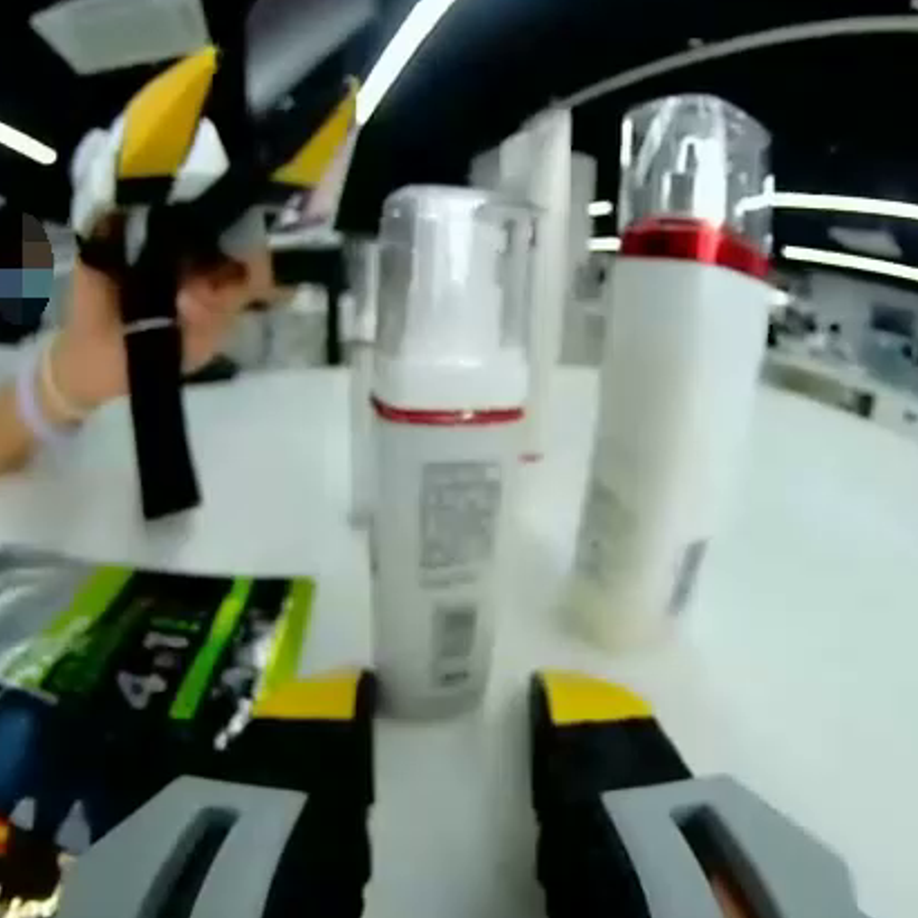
The distance from the camera to the tall white bottle located at (451,354) is 0.08 metres.
Edge to edge, the tall white bottle located at (451,354) spans 0.03 metres.
In camera coordinates, the taller white bottle located at (690,294) has a depth of 0.10 metres.
